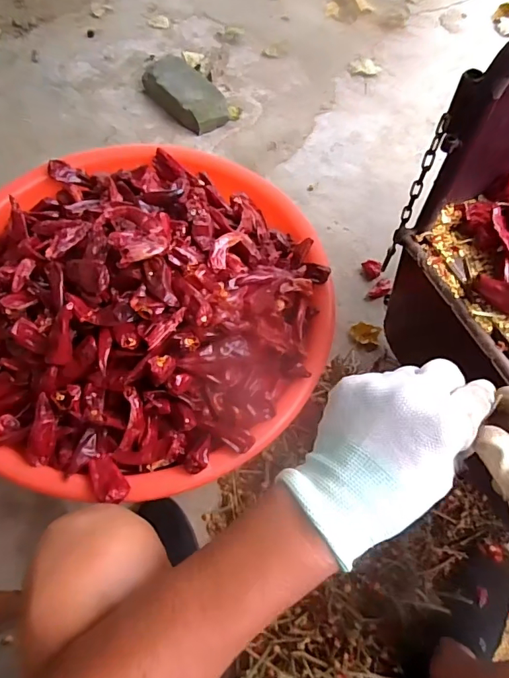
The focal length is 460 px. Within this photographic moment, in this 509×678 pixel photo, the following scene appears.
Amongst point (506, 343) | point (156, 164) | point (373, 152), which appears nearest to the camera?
point (506, 343)

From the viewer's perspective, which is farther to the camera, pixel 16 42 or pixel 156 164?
pixel 16 42

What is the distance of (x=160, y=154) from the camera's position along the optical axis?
778 mm

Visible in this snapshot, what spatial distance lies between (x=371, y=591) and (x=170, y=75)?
1137 millimetres

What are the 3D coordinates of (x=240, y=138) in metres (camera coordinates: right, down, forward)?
(-0.032, -0.480, 1.109)

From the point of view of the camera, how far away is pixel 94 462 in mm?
570

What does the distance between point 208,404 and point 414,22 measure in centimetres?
133.0

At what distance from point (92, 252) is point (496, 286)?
469 millimetres

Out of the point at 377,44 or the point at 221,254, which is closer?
the point at 221,254

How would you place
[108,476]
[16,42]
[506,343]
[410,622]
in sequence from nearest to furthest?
[506,343] < [108,476] < [410,622] < [16,42]

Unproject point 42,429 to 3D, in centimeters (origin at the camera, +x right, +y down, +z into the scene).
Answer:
(-25.6, 11.0, 55.9)

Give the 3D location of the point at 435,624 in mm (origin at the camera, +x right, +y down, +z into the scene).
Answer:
(251, 395, 642)

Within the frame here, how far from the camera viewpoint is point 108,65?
119.3 cm

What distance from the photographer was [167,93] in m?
1.089

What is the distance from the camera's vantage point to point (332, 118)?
1183 mm

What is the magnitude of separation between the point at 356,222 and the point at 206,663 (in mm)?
920

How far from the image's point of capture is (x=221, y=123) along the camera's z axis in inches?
43.67

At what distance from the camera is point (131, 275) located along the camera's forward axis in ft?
1.869

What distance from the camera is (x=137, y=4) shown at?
1334 millimetres

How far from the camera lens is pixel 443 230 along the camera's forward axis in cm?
50.6

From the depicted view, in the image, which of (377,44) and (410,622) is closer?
(410,622)

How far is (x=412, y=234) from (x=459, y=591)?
0.501 meters

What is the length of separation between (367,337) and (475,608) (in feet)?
1.507
